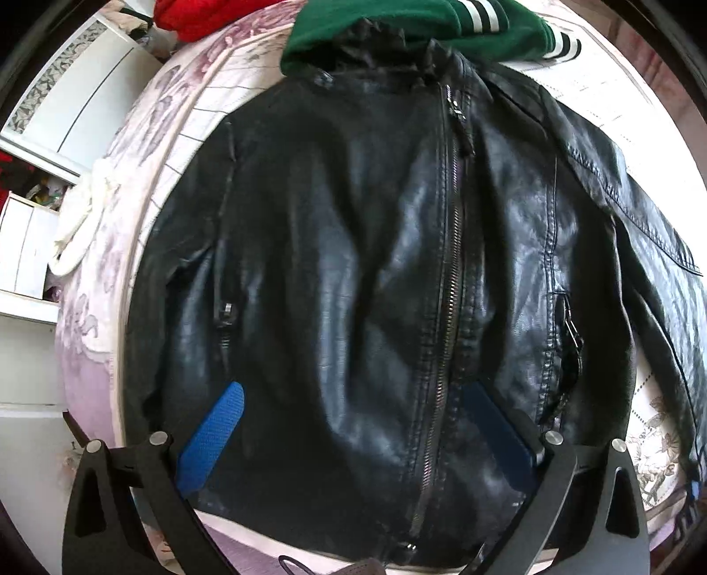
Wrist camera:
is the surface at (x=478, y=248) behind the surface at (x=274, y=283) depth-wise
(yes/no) No
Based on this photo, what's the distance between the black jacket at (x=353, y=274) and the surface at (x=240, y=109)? Roughly 0.263 m in a straight line.
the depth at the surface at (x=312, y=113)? It's roughly 0.238 m from the lens.
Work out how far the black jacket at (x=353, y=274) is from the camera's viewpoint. It's 0.206 m away.
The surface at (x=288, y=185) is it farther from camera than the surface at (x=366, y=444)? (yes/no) Yes
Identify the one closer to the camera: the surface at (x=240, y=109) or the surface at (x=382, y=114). The surface at (x=382, y=114) sits closer.
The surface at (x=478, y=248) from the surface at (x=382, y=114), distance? Somewhere around 0.152 m.
